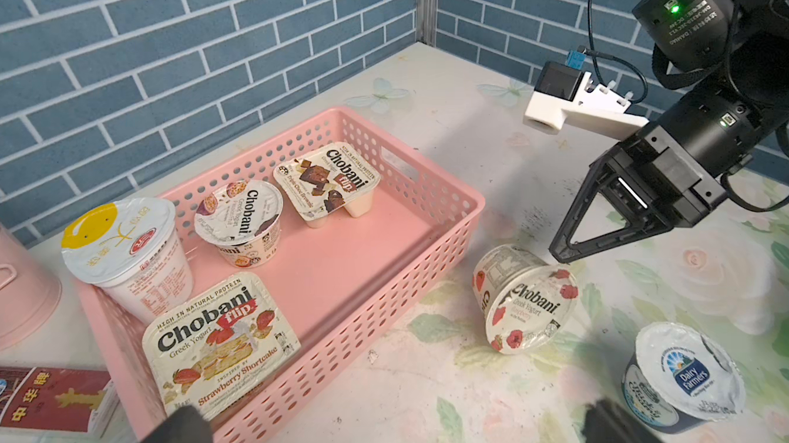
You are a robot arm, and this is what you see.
Which has more distance from the camera: the round Chobani cup at (x=527, y=293) or the pink basket at (x=346, y=275)?
The pink basket
Do you know how wide the round Chobani cup at (x=527, y=293) is?
3.3 in
